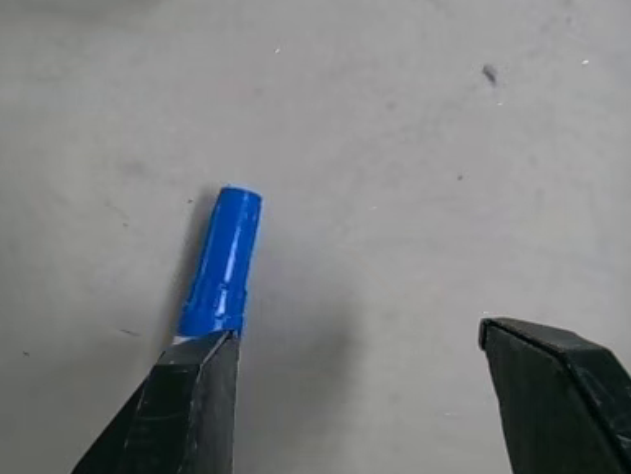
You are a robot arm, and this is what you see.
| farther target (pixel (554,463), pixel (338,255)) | Pixel (338,255). |
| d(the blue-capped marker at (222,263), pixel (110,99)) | 4.3 centimetres. |
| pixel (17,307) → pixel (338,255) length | 6.8 centimetres. |
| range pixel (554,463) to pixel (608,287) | 7.4 centimetres. |
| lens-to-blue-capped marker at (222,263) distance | 13.1 centimetres. |
